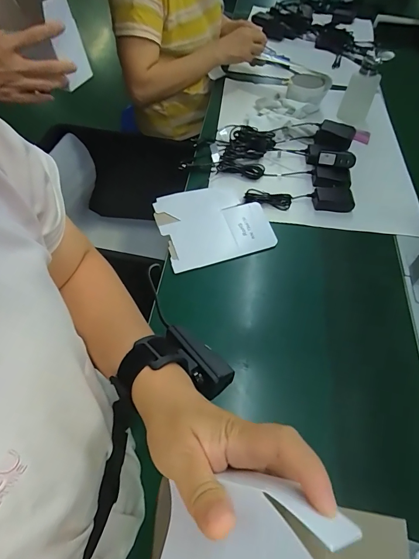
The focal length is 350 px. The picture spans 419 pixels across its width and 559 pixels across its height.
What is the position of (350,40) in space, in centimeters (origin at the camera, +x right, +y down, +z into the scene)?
(44.3, -75.0, 106.6)

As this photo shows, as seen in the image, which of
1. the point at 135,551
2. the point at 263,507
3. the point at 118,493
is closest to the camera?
the point at 263,507

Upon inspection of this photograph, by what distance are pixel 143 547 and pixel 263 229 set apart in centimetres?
47.8

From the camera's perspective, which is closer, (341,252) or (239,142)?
(341,252)

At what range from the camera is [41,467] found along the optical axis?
0.631 feet

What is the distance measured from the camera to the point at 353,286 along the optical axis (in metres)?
0.596

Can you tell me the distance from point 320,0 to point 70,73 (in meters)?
1.085

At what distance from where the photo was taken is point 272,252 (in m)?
0.618

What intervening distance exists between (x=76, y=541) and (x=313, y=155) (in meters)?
0.704

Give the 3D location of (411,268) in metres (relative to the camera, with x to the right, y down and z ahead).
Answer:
(0.339, -0.019, 0.593)

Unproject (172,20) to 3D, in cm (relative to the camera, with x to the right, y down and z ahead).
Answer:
(-8.2, -58.0, 75.0)

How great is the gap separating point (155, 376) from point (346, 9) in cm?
137.9

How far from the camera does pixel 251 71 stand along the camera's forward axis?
91.0cm

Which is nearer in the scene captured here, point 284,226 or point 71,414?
point 71,414

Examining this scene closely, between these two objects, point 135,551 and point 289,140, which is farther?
point 289,140

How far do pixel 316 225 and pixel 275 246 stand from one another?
100 mm

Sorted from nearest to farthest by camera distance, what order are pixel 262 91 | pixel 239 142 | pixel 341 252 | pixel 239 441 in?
pixel 239 441 → pixel 341 252 → pixel 239 142 → pixel 262 91

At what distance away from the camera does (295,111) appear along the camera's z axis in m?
0.796

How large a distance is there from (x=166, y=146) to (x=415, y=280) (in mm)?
685

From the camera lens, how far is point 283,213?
0.661 m

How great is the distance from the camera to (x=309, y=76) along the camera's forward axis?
81.9 centimetres

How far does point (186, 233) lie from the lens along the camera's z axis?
61.3cm

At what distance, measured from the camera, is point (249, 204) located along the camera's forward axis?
654 millimetres
